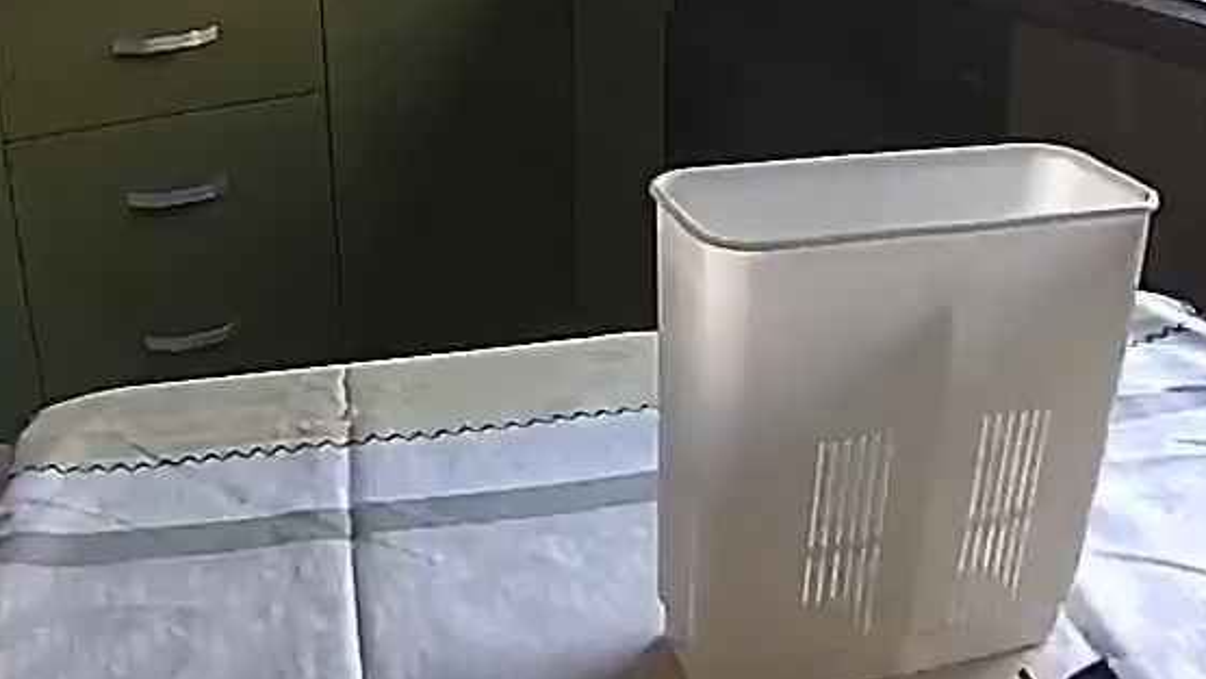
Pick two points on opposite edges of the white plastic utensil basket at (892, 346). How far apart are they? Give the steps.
True size ≈ 16.4 cm
Opposite edges: (904, 154), (913, 671)
Size in the image = √((913 − 904)² + (671 − 154)²) = 517 px
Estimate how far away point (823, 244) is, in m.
0.33
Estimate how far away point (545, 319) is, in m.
2.22
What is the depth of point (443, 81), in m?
1.97
